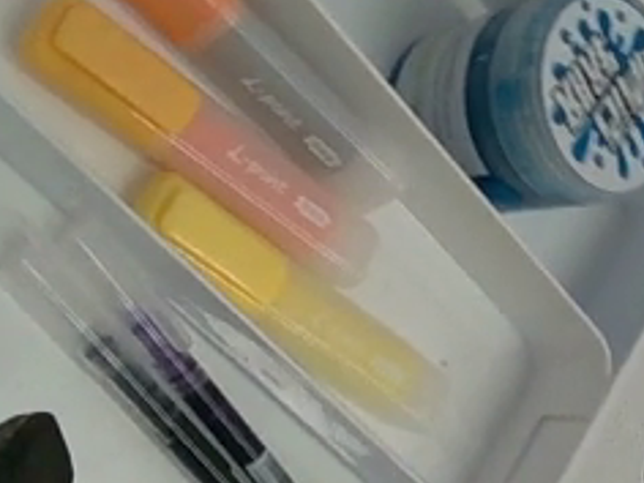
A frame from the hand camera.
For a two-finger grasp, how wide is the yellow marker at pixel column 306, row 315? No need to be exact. 0.02 m
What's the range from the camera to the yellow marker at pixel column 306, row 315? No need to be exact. I'd say 0.31 m.
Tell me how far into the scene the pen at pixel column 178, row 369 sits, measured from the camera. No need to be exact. Close to 0.30 m.
